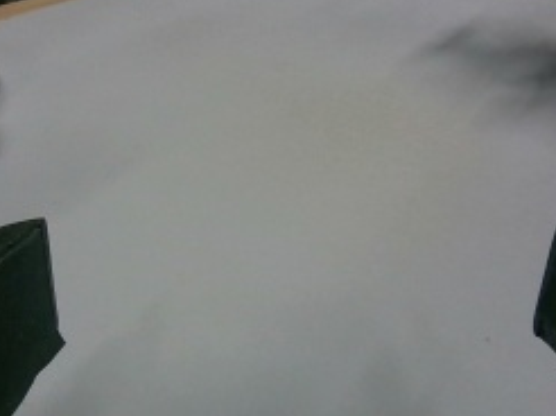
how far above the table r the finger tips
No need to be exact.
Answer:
Approximately 3 in.
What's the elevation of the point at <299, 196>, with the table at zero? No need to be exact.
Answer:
Approximately 0 in.
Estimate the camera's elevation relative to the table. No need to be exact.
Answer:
Approximately 6 in.
